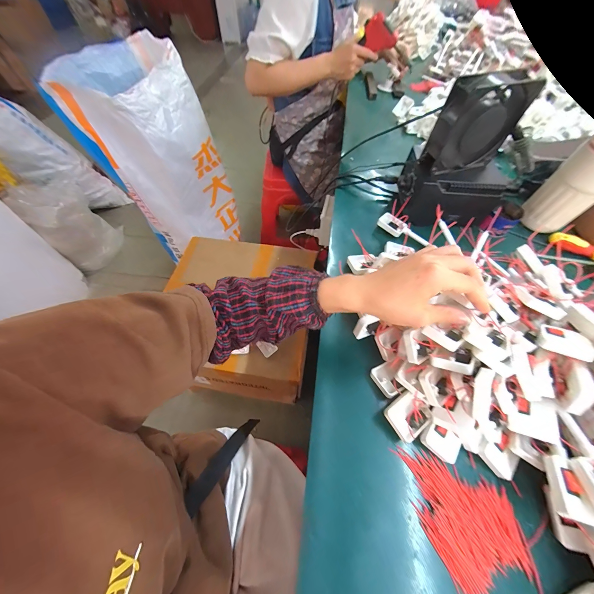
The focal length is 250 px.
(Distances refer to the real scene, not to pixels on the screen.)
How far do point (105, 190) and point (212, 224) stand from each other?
3.739ft

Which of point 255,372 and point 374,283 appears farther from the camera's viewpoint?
point 255,372

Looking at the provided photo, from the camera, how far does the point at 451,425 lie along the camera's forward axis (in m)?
0.268

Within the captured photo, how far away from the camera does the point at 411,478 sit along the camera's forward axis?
26.7cm

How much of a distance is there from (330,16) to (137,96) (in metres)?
0.553

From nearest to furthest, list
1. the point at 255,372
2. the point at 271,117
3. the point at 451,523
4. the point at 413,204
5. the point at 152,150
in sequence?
the point at 451,523
the point at 413,204
the point at 255,372
the point at 152,150
the point at 271,117

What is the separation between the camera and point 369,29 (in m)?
0.644

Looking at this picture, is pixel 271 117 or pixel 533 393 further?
pixel 271 117

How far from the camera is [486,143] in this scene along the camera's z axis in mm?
398

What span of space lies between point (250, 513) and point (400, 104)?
0.989 m

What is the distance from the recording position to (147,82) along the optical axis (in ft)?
2.149

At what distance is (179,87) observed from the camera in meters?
0.738

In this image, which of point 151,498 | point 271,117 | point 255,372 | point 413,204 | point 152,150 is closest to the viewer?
point 151,498

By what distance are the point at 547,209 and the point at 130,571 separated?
70.8 centimetres

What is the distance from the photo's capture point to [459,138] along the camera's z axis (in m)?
0.374

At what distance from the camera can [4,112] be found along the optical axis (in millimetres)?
1177

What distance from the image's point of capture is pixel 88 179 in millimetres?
1520

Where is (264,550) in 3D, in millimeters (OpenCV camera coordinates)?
(-44, 349, 344)

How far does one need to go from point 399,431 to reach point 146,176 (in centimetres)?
91.6

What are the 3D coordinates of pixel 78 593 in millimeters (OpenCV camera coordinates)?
(-137, 186, 157)

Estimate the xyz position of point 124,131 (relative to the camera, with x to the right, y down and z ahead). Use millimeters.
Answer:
(-443, -426, 641)

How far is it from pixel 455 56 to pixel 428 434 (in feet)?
4.117

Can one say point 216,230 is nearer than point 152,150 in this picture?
No
